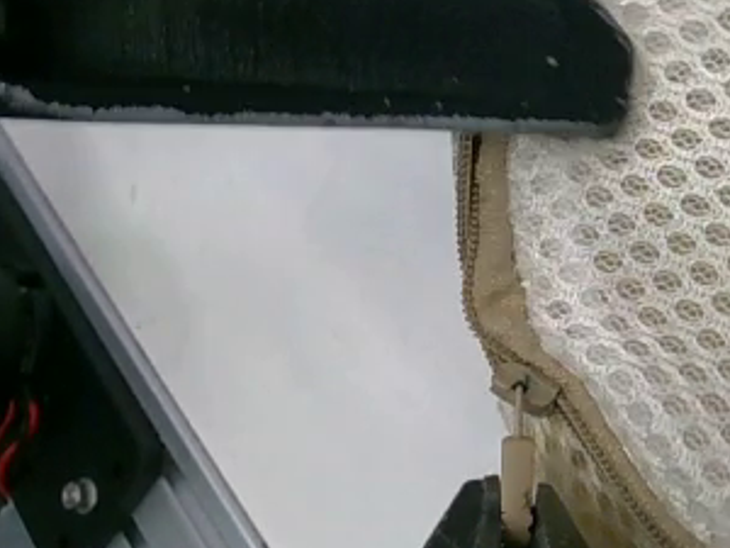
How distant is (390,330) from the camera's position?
313 mm

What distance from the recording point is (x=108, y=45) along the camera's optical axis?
0.380ft

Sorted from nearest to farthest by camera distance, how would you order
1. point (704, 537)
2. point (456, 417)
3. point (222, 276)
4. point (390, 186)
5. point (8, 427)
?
point (704, 537)
point (456, 417)
point (390, 186)
point (222, 276)
point (8, 427)

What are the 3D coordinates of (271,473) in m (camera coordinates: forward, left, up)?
(0.334, 0.032, -0.069)

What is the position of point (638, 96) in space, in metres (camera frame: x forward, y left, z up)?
(0.117, -0.034, 0.022)

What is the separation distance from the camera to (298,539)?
32.0cm

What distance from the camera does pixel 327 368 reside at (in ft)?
1.072

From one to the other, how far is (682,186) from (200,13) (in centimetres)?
5.9

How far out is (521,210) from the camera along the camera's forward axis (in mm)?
123

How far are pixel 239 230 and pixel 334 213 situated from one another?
45mm

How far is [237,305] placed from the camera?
1.180 feet

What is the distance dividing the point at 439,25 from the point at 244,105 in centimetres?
2.6

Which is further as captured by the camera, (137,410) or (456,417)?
(137,410)

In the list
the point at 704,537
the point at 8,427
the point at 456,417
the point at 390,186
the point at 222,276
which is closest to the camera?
the point at 704,537

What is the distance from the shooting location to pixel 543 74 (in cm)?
12.2

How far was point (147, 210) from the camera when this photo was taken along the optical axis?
402mm

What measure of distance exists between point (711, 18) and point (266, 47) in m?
0.053

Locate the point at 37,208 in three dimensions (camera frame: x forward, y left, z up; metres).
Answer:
(0.439, 0.138, 0.027)

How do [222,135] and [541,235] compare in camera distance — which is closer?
[541,235]

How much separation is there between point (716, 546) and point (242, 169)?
11.27 inches

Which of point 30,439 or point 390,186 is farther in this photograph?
point 30,439

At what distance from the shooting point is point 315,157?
0.349 metres

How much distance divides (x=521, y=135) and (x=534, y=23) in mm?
14
